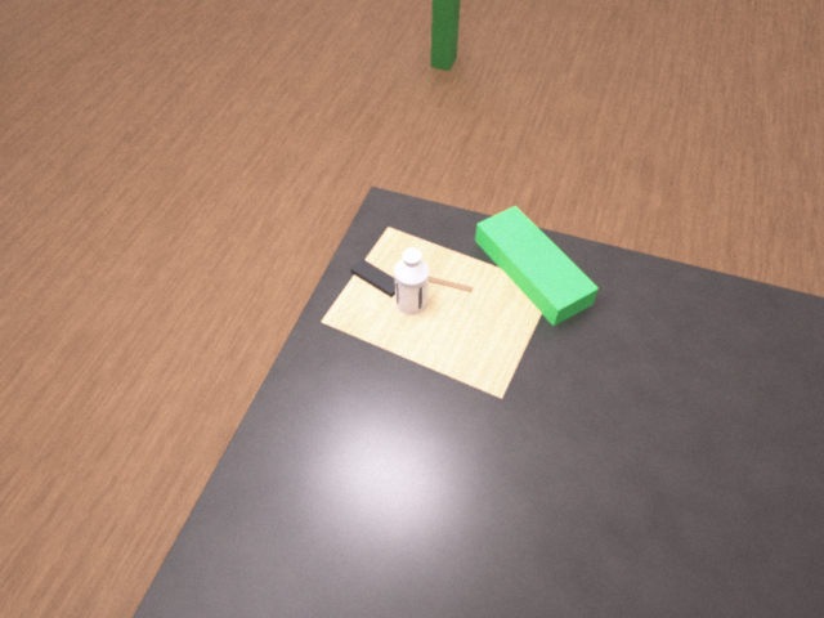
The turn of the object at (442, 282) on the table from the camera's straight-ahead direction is 72°.
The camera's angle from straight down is 36°.
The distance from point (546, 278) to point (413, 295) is 24 cm.
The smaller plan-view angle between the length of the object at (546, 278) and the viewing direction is 32°.
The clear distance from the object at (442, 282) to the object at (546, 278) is 7 cm.
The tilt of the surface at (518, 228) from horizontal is 0°.
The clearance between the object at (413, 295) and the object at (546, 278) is 15 cm.
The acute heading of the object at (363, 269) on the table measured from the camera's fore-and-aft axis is 53°.
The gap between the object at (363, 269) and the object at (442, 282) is 3 cm.
